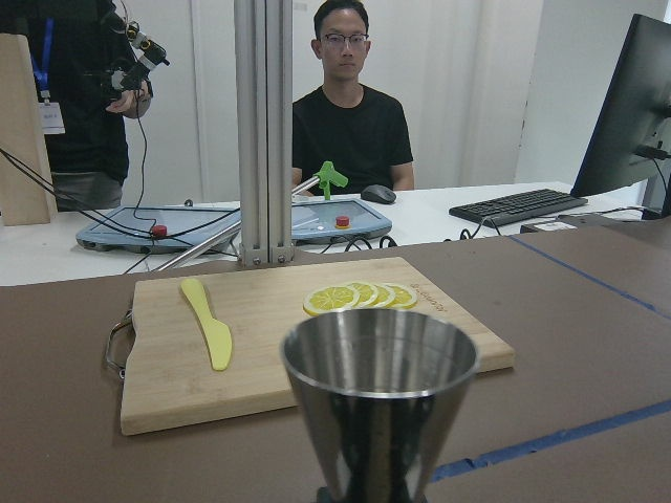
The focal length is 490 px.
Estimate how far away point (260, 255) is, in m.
0.623
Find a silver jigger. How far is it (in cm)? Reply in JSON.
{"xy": [381, 377], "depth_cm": 14.4}
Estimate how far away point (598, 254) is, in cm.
73.7
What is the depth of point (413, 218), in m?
1.224
